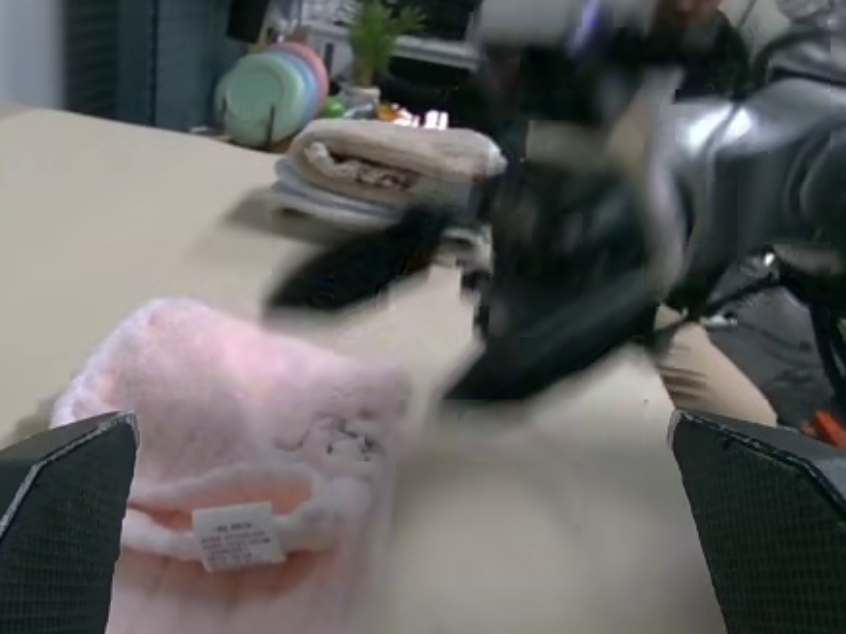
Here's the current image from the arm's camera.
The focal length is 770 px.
Does the white tag stretch wider than 1 cm? Write 1 for yes and 0 for no.
1

